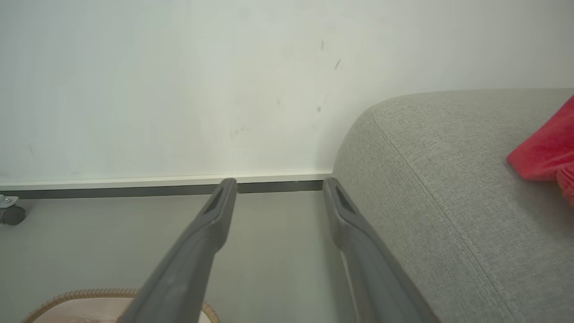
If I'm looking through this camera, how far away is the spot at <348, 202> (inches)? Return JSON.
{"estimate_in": 3.5}
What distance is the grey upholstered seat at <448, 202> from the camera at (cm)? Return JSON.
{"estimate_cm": 18.1}
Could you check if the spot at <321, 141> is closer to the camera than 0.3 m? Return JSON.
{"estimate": false}
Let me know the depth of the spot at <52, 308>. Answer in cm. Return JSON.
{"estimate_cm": 29.1}
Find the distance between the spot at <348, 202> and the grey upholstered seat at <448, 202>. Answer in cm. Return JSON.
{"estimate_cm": 14.4}
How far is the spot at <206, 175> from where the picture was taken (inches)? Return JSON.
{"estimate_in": 23.4}
